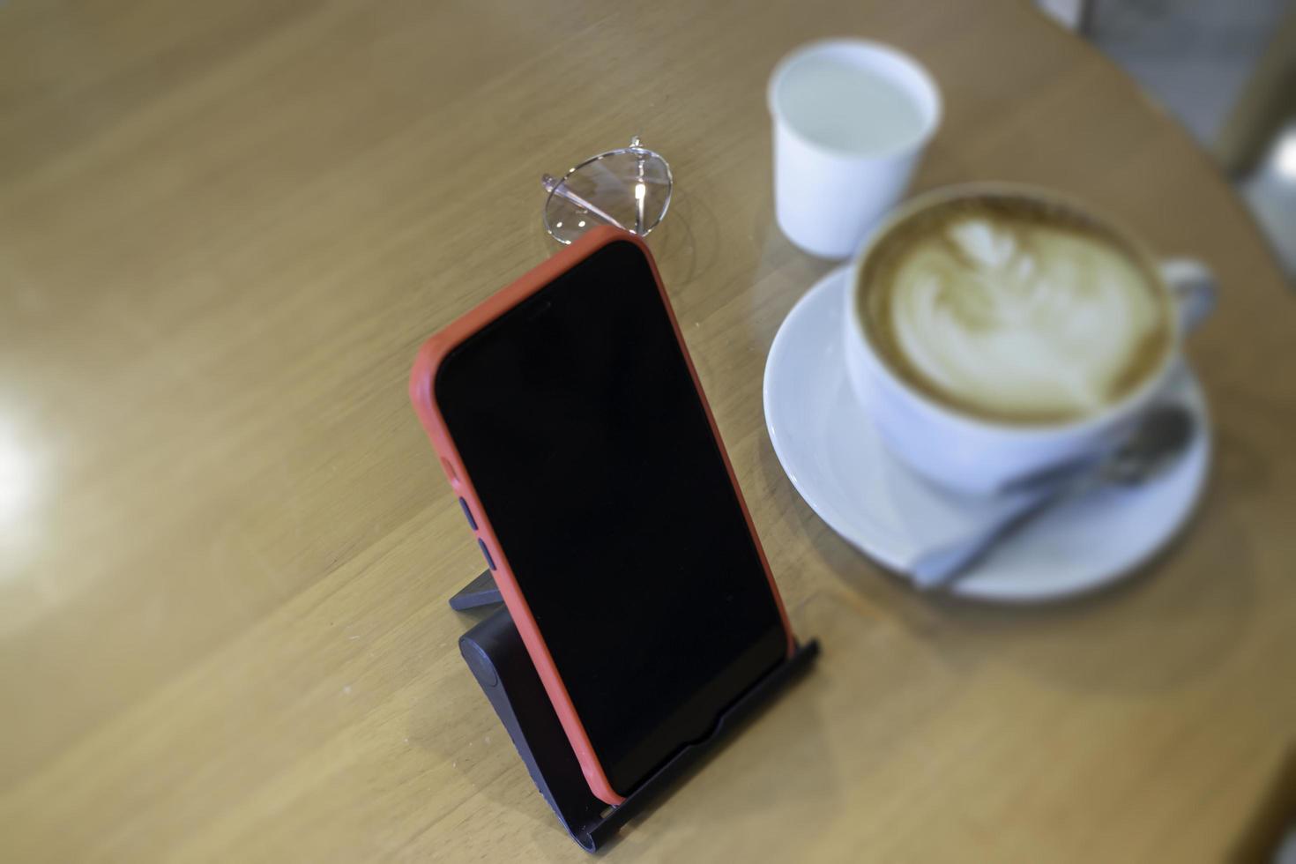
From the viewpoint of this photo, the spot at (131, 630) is 22.1 inches away.
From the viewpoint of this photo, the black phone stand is 20.3 inches away.
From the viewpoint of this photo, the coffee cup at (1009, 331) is 16.5 inches away.
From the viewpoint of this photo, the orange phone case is 18.2 inches away.
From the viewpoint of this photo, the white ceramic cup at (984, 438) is 16.2 inches away.
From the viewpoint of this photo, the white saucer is 17.9 inches away.
